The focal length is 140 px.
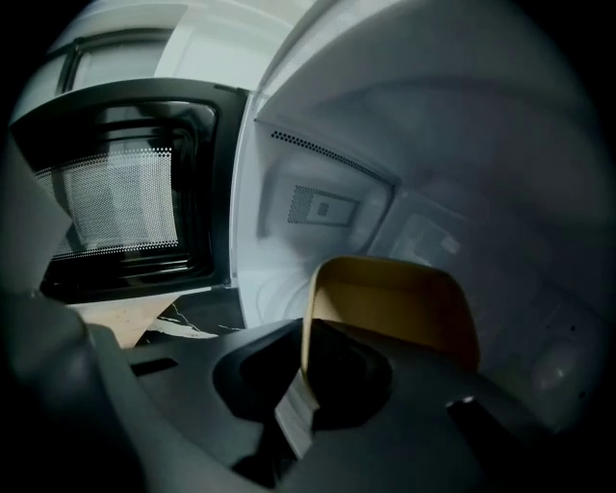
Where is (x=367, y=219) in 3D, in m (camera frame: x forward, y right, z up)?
(0.282, 0.120, 0.055)

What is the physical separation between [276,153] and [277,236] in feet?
0.336

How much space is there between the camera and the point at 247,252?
184mm

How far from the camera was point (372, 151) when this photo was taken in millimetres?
160

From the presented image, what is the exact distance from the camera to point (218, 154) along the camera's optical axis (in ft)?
0.369

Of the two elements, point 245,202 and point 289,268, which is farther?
point 289,268

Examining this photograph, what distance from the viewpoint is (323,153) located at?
15.3cm

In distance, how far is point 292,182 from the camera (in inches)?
6.18

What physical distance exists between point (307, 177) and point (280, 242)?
93mm

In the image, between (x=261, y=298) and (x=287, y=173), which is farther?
(x=261, y=298)

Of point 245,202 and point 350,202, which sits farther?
point 350,202

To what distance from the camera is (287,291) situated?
0.191 m

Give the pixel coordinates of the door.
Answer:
(126, 213)

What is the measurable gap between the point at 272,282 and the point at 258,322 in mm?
60

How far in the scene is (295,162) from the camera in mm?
142

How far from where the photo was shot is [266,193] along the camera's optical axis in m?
0.148

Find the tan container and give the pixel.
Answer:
(396, 308)

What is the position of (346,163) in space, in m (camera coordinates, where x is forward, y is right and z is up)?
(0.175, 0.050, 0.111)

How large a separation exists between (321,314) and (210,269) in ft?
0.521
